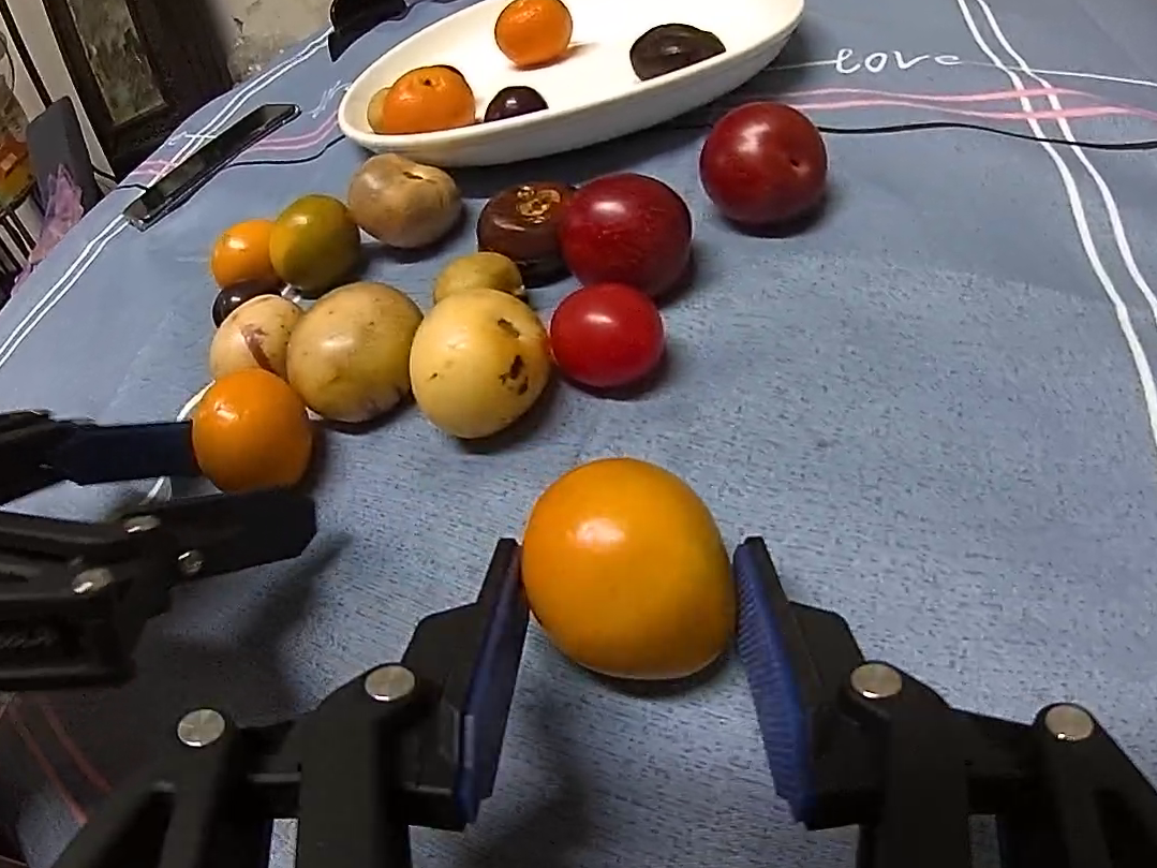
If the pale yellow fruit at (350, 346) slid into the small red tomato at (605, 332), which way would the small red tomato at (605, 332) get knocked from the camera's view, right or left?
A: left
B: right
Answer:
B
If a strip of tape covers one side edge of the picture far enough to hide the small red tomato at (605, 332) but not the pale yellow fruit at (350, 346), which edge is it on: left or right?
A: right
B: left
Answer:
A
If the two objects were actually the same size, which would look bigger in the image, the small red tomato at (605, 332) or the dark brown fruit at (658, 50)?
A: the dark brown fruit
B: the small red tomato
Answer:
B
